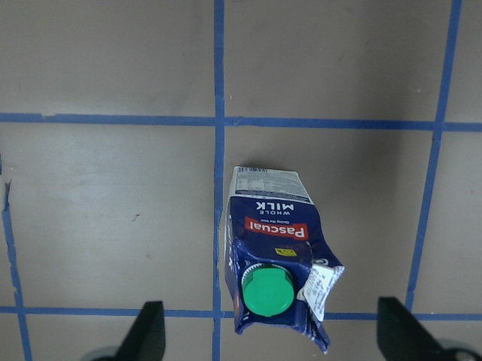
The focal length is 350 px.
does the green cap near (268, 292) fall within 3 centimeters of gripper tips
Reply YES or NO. NO
